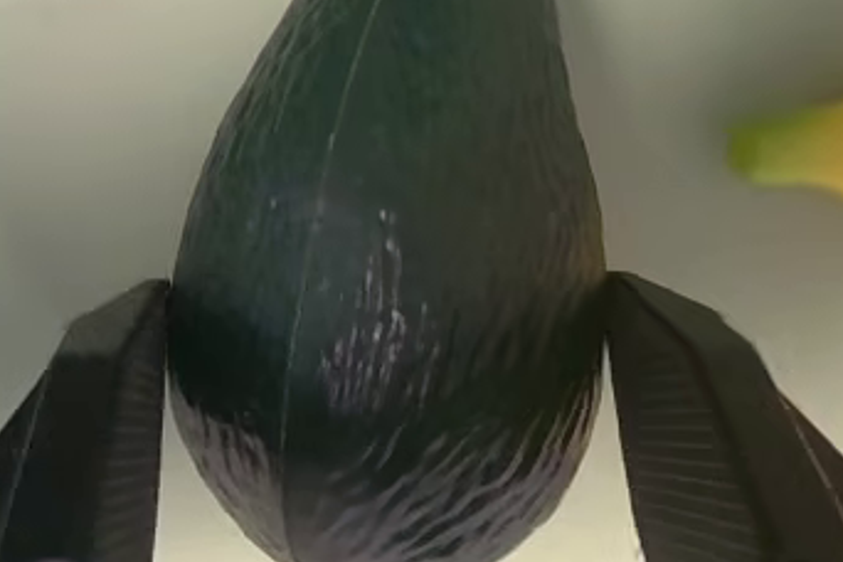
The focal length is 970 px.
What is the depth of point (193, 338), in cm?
11.8
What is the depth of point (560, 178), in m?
0.11
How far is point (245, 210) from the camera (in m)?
0.11
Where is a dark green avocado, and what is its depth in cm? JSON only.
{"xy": [385, 301], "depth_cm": 10.3}
